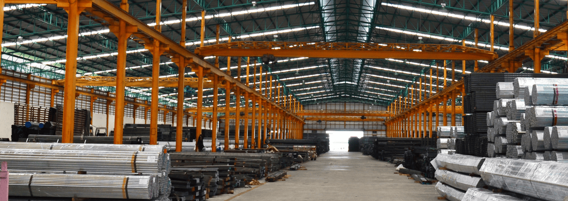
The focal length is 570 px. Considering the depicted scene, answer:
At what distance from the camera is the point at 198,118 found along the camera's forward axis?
74.4ft

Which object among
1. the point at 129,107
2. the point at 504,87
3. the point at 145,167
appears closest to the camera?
the point at 145,167

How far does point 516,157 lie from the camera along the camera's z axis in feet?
33.0

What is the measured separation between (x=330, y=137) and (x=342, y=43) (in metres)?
49.0

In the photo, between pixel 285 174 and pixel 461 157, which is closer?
pixel 461 157

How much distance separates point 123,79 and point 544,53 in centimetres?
1309

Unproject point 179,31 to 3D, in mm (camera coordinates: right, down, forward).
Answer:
(-5730, -3846, 32188)

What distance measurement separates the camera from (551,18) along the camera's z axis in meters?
25.8

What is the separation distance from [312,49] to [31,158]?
17306 mm

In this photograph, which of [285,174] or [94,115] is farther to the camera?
[94,115]

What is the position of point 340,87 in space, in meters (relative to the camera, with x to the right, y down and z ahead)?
(6.40, -1.47, 63.06)

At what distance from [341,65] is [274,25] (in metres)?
16.1

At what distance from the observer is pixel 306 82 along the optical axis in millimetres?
57428

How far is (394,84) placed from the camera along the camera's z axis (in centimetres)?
5469

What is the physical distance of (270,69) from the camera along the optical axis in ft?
139

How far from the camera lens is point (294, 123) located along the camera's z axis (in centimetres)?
6539

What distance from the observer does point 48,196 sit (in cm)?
846

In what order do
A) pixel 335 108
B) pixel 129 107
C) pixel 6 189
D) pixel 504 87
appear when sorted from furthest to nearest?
pixel 335 108
pixel 129 107
pixel 504 87
pixel 6 189

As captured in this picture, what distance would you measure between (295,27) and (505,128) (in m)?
23.7

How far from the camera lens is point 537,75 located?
11.1m

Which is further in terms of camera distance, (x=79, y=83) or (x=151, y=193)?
(x=79, y=83)

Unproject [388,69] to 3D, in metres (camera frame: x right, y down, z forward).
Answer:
(8.77, -2.58, 46.84)

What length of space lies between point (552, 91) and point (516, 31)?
22.2m
